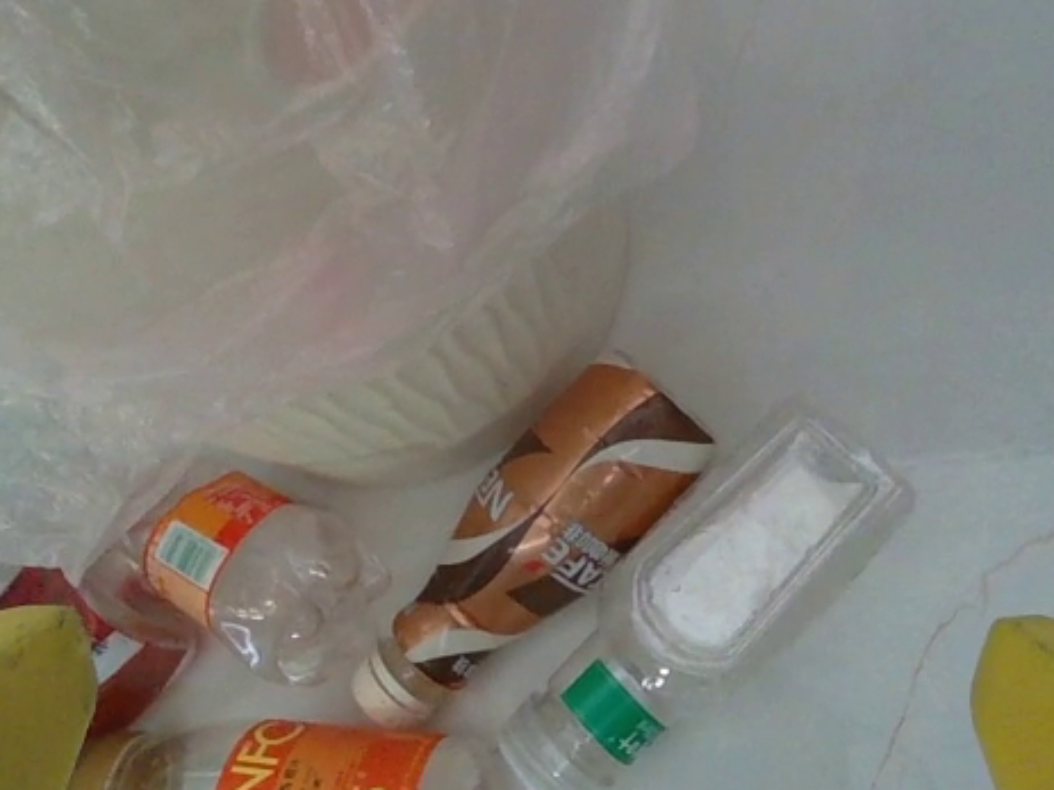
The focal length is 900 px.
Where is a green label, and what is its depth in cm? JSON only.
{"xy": [597, 695], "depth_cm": 29.7}
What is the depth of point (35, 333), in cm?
13.8
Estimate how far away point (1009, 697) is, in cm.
8.9
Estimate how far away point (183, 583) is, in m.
0.336
